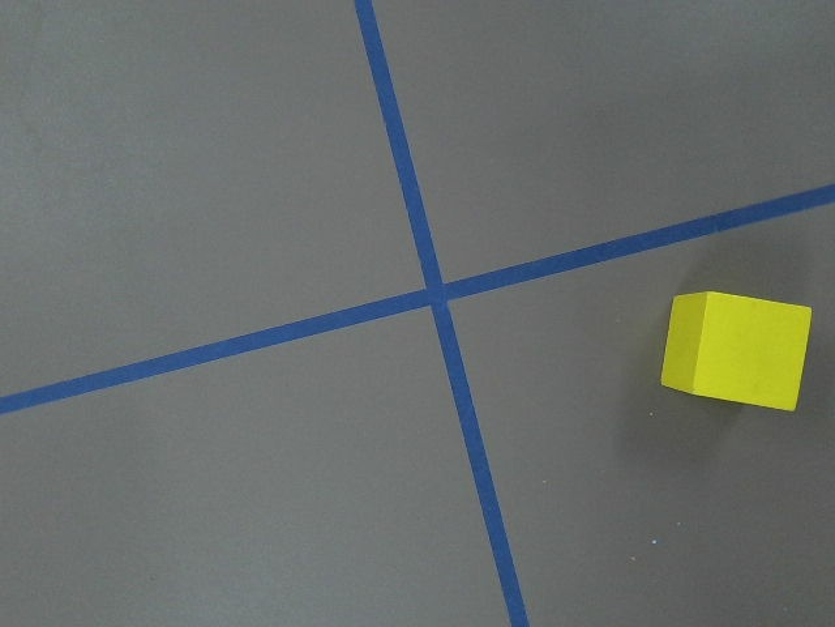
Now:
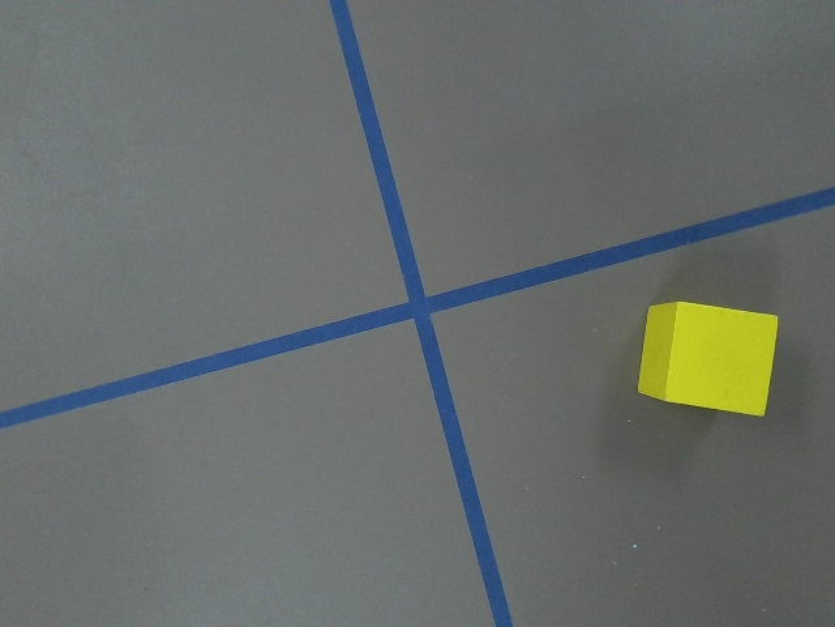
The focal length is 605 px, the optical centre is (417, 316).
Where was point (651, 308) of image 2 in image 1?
[677, 298]
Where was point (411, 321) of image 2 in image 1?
[428, 309]
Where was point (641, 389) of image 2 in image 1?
[664, 382]
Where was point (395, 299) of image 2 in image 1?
[412, 286]
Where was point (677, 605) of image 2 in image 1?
[697, 602]
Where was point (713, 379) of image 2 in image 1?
[742, 372]
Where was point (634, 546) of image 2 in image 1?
[654, 542]
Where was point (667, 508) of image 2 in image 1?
[688, 504]
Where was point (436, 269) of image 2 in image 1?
[454, 255]
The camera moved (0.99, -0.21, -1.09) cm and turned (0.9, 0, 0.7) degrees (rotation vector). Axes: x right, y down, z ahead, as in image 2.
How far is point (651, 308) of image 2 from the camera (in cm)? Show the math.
In image 1: (677, 298)
Lens distortion: small
Corrected for the turn = (677, 298) rotated by (-0.9, 0, -0.7) degrees = (677, 304)
Shift in x = 677 - 651 = 26 px
Pixels from centre = 677 - 417 = 260 px
Depth = (focal length · move right - pixels from centre · move ahead) / shift = (605 · 0.99 - 260 · (-1.09)) / 26 = (598.95 - (-283.4)) / 26 = 882.35 / 26 = 33.9 cm
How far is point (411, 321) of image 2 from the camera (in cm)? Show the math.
In image 1: (428, 309)
Lens distortion: small
Corrected for the turn = (428, 309) rotated by (-0.9, 0, -0.7) degrees = (428, 318)
Shift in x = 428 - 411 = 17 px
Pixels from centre = 428 - 417 = 11 px
Depth = (focal length · move right - pixels from centre · move ahead) / shift = (605 · 0.99 - 11 · (-1.09)) / 17 = (598.95 - (-11.99)) / 17 = 610.94 / 17 = 35.9 cm
